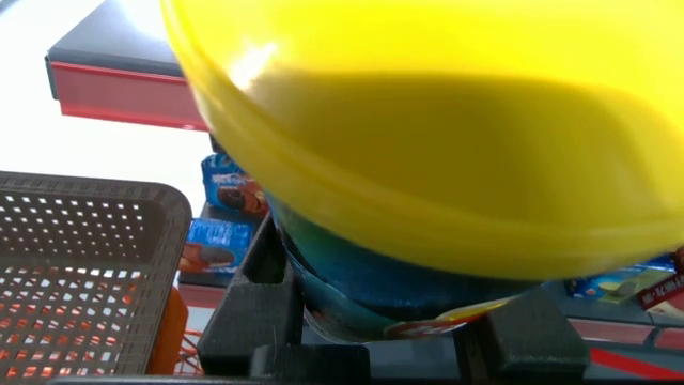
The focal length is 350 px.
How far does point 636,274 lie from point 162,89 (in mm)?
784

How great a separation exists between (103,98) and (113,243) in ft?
0.36

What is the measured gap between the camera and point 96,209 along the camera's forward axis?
0.26m

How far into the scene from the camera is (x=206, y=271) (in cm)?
52.8

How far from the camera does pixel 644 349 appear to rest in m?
0.69

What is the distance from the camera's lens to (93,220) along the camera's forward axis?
0.27 meters

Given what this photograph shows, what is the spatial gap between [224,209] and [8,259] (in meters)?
0.34

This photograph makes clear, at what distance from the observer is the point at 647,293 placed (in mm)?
688

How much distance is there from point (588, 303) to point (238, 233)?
66.3cm

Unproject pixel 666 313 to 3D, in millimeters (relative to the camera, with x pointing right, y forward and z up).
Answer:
(627, 687, -223)

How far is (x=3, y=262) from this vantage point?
0.28 meters

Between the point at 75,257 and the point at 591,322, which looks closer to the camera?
the point at 75,257

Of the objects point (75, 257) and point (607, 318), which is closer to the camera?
point (75, 257)

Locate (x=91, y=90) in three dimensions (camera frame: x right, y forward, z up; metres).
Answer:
(-0.186, 0.253, 0.080)

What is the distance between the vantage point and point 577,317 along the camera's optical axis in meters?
0.66

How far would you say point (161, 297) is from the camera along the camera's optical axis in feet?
0.73
